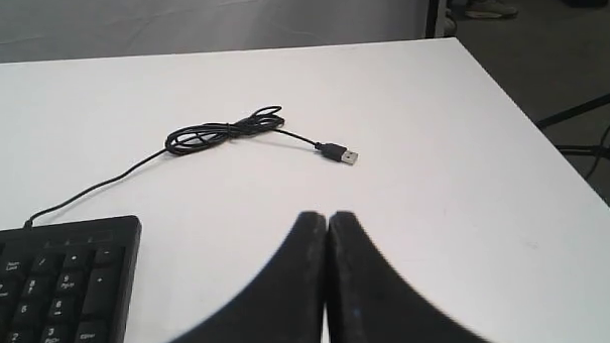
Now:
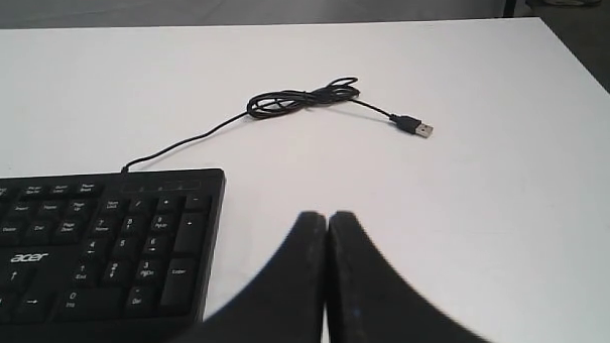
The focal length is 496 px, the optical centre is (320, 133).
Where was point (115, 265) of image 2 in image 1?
[16, 335]
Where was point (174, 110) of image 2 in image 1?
[87, 151]
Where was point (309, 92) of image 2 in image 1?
[232, 123]
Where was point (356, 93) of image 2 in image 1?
[281, 122]
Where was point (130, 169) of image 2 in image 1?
[34, 223]
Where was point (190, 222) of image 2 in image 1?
[100, 279]
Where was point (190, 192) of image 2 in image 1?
[100, 244]
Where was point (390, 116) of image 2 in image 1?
[315, 144]
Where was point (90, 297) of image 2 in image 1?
out of view
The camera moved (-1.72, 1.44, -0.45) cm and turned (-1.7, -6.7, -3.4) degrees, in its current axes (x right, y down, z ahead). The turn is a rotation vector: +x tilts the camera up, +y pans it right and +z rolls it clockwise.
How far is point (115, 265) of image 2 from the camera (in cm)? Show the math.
Match in image 1: (16, 335)
Lens distortion: small
With the camera's turn undone = (16, 335) rotated by (1.7, 6.7, 3.4) degrees = (84, 291)
Shift in x = 84 - 115 = -31 px
Pixels from centre = 84 - 320 = -236 px
Depth = (focal length * move right - pixels from centre * move ahead) / shift = (496 * (-1.72) - (-236) * (-0.45)) / (-31) = (-853.12 - 106.2) / (-31) = -959.32 / (-31) = 30.9 cm
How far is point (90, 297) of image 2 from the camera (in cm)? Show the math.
Match in image 1: out of view, so can't triangulate
Depth by eye ~ 29.0 cm
